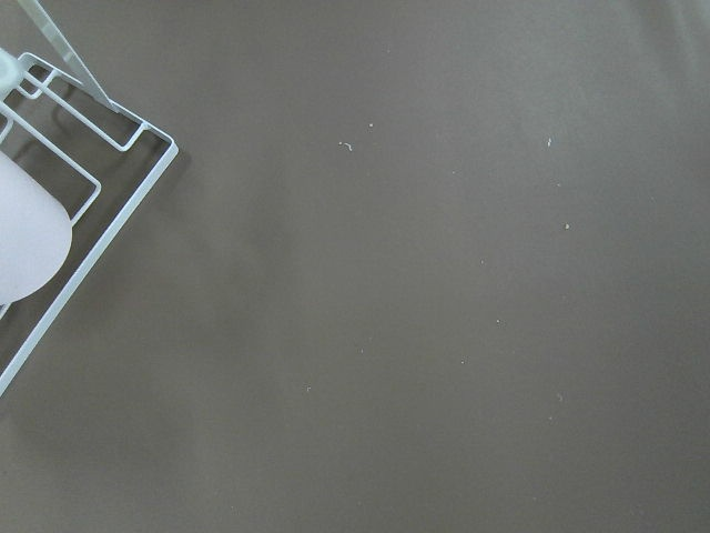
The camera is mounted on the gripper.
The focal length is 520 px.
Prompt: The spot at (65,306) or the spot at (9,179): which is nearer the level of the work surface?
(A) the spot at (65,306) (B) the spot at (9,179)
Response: (A)

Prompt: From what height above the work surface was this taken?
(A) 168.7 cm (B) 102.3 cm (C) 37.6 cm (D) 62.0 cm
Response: (C)

